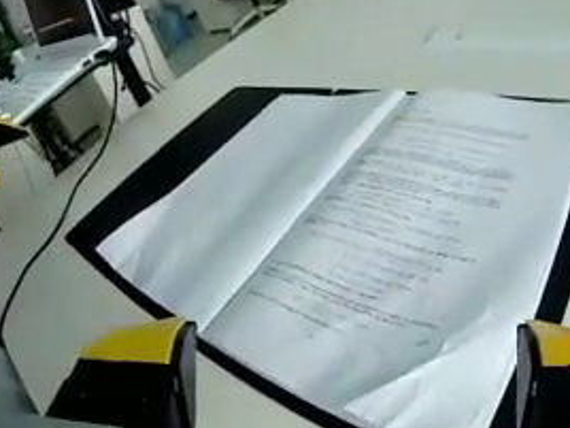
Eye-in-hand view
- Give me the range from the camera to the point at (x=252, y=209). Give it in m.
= 0.381
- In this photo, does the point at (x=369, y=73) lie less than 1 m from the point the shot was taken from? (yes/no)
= yes
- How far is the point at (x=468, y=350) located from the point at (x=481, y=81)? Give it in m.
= 0.299
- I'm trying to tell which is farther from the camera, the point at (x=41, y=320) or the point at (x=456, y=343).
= point at (x=41, y=320)
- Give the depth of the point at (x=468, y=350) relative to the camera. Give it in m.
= 0.206
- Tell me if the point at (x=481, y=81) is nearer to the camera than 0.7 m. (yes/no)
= yes
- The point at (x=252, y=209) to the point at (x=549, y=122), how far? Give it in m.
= 0.258
